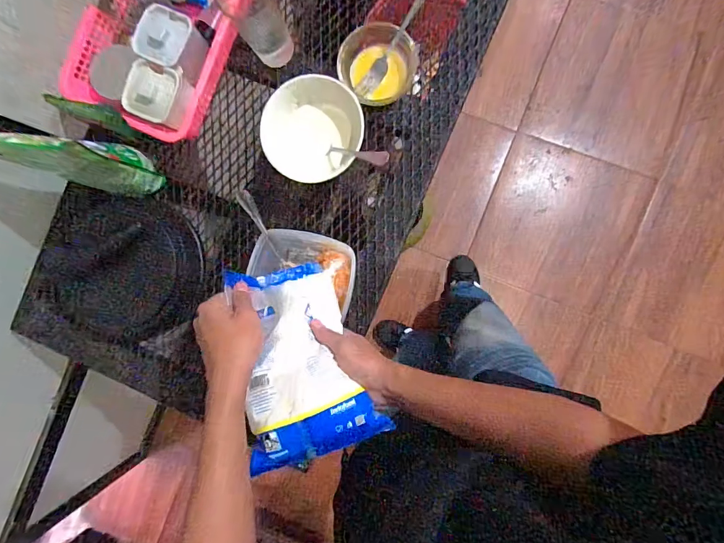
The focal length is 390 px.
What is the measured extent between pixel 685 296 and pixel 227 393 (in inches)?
59.01

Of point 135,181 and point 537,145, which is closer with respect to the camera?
point 135,181

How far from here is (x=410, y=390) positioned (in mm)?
442

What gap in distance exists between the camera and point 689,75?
126.8 centimetres

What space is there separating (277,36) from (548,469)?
68.7cm

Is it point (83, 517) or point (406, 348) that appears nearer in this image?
point (406, 348)

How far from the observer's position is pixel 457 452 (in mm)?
387

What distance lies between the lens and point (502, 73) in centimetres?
132.8

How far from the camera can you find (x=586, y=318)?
4.393ft

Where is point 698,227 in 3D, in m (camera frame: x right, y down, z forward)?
(1.108, -0.145, 1.293)

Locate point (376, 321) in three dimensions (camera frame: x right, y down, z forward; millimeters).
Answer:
(52, 176, 1394)

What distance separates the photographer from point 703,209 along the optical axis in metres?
1.286

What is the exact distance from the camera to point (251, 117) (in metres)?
0.673

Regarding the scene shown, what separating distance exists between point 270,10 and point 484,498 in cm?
70.4

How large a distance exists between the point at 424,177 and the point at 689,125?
1205mm

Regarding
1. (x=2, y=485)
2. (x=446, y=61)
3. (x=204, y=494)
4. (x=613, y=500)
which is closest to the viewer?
(x=613, y=500)

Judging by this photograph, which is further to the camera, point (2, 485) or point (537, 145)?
point (537, 145)

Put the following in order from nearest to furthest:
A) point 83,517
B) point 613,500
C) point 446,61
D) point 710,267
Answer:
point 613,500 < point 446,61 < point 710,267 < point 83,517

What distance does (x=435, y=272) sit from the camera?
4.538ft

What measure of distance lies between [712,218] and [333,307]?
1424mm

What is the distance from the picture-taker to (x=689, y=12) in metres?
1.254

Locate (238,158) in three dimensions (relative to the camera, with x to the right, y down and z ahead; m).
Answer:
(-0.213, -0.196, 0.678)

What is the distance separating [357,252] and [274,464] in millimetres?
338
